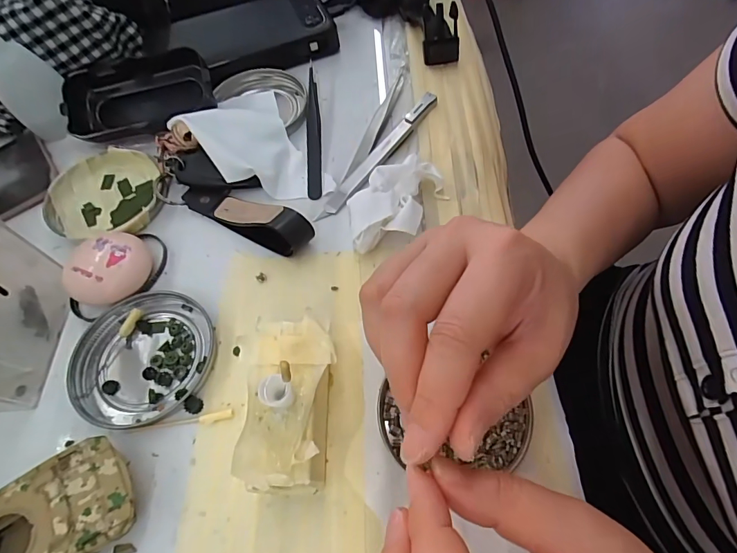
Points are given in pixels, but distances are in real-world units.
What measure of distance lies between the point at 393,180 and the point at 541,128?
1.491 metres

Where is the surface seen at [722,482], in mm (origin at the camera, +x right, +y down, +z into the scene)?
(177, 103, 192)

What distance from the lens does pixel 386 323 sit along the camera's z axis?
0.152m

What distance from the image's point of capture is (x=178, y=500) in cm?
22.4

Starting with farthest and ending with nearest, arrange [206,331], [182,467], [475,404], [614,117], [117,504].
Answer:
[614,117] → [206,331] → [182,467] → [117,504] → [475,404]

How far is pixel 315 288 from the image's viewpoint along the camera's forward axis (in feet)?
0.885

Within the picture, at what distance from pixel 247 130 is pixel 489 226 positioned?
227 mm

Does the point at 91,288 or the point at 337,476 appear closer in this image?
the point at 337,476

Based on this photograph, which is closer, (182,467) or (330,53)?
(182,467)

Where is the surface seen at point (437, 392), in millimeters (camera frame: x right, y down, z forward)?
(24, 39, 139)

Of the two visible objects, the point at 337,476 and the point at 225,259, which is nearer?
the point at 337,476

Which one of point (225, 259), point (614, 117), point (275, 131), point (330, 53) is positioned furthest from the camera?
point (614, 117)

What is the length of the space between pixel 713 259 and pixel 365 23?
35.7 centimetres

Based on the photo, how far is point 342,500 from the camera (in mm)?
212

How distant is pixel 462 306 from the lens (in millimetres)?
142

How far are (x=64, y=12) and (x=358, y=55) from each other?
220 millimetres

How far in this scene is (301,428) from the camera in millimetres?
198

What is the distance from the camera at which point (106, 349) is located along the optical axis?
0.263 m

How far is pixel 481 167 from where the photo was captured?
30.0cm

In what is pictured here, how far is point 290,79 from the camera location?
363 mm

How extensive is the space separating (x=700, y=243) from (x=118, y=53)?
1.466 feet

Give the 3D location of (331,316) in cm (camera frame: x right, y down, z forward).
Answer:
(-2.2, 2.5, 26.0)

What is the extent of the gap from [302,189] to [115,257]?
0.124m
